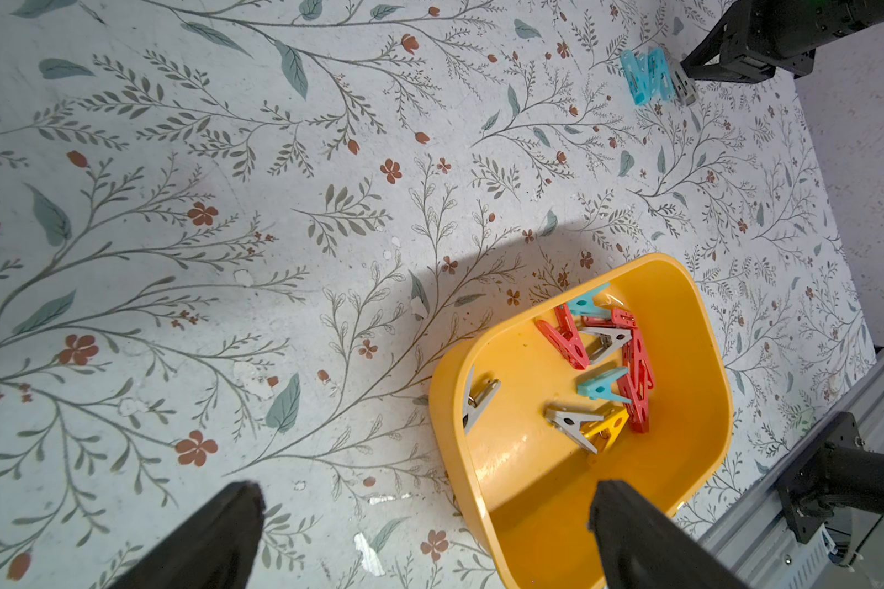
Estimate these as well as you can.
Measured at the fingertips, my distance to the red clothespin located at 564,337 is 25 cm.
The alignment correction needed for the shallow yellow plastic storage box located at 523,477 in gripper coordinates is 6 cm to the right and 16 cm down.
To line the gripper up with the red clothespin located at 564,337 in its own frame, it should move 10 cm to the right and 9 cm down.
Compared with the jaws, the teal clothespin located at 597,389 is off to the right.
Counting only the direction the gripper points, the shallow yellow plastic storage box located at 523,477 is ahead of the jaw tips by 13 cm.
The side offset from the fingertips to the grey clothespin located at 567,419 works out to 10 cm to the right.
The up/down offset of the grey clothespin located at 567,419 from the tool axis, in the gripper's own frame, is 14 cm down.
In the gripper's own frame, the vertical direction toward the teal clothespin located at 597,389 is down.
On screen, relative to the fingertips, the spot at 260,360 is higher.
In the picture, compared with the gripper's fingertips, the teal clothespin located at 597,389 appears higher.
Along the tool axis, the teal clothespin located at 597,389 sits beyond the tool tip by 19 cm.
